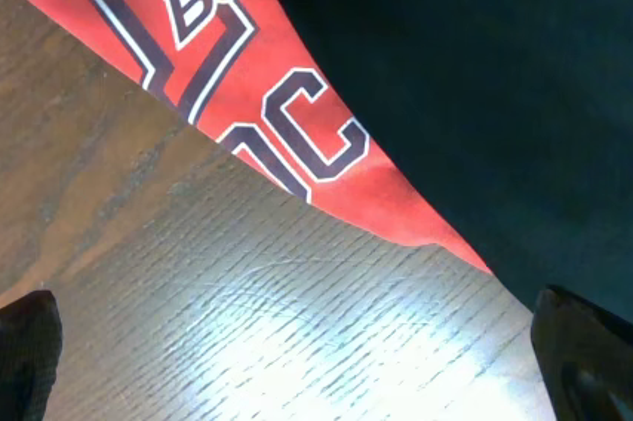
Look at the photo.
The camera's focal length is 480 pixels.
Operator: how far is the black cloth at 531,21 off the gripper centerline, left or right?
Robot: Maybe 9.9 cm right.
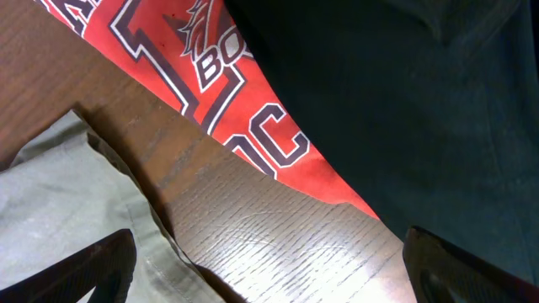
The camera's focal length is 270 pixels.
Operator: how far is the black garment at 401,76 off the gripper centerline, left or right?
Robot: Maybe 9.8 cm right.
